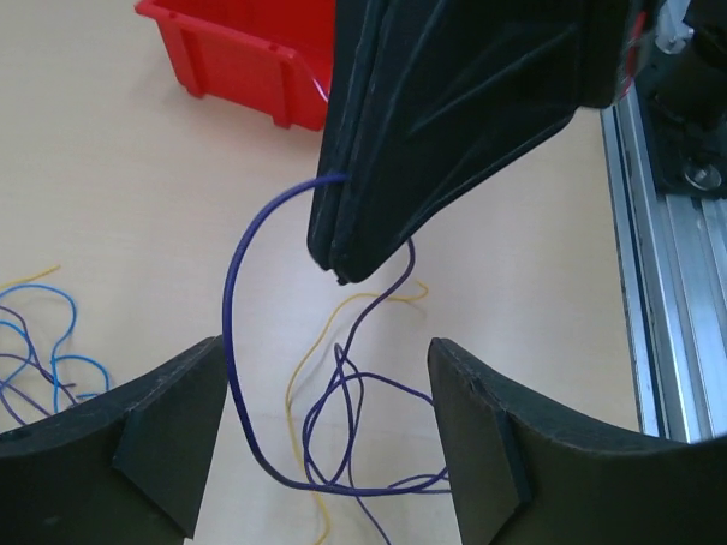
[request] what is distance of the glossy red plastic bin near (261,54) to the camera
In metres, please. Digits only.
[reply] 0.353
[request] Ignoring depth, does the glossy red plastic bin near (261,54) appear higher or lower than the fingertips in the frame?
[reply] Higher.
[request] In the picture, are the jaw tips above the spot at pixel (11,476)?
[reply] Yes.
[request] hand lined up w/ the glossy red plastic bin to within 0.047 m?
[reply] No.
